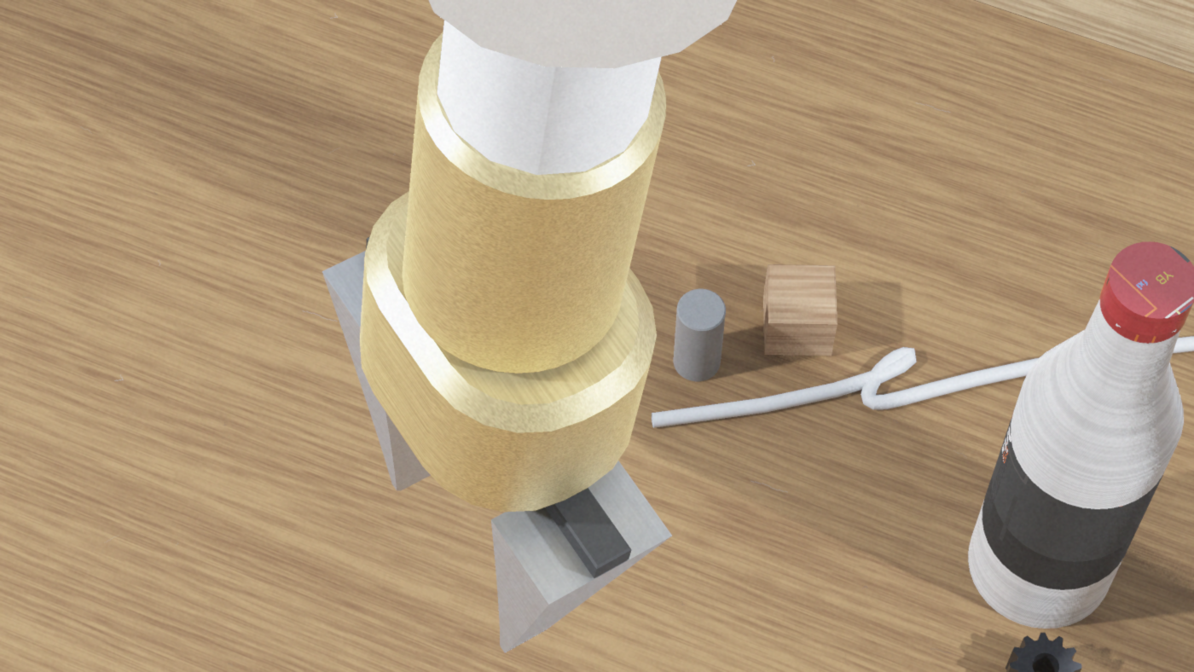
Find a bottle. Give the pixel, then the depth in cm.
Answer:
(1086, 448), 87.1 cm

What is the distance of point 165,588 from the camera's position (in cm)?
100.6

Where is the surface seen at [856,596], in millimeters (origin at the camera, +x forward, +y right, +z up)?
(1006, 108, -108)

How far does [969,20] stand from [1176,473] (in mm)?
249

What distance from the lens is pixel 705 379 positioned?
105.4 centimetres

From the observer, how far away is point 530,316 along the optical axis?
485mm

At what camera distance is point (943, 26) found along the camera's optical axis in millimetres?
1150

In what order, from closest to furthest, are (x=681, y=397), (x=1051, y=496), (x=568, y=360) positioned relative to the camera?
(x=568, y=360) < (x=1051, y=496) < (x=681, y=397)

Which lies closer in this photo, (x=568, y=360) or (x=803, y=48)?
(x=568, y=360)

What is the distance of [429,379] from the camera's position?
51.0 cm

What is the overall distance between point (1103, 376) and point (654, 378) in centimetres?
25.8

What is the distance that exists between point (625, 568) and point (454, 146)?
152mm

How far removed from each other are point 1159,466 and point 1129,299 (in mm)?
98

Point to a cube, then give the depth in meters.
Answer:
(800, 309), 1.039 meters

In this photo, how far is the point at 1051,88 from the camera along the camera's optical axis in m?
1.133

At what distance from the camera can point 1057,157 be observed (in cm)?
111.4

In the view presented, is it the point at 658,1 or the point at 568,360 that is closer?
the point at 658,1

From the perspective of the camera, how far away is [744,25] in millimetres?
1149

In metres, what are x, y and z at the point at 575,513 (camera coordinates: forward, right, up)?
(0.545, -0.005, -0.040)
